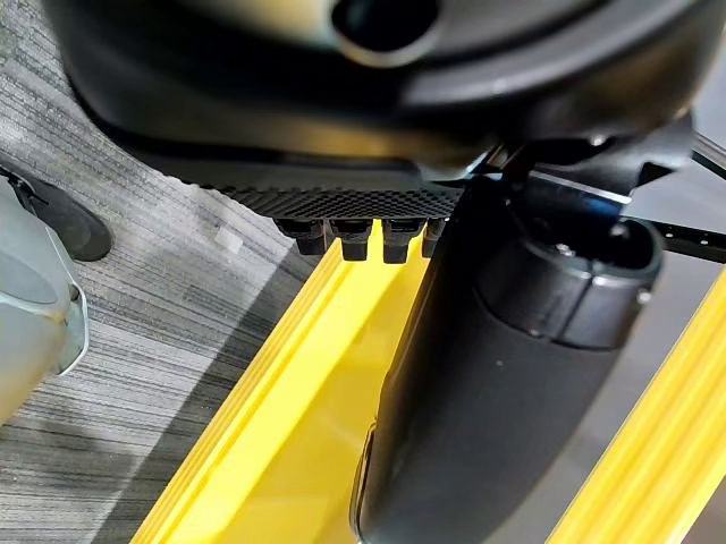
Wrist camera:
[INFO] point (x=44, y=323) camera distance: 19.1cm
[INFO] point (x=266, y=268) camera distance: 61.5cm
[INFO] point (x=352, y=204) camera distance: 8.4cm
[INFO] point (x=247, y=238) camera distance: 58.2cm
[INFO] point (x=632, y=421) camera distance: 23.2cm
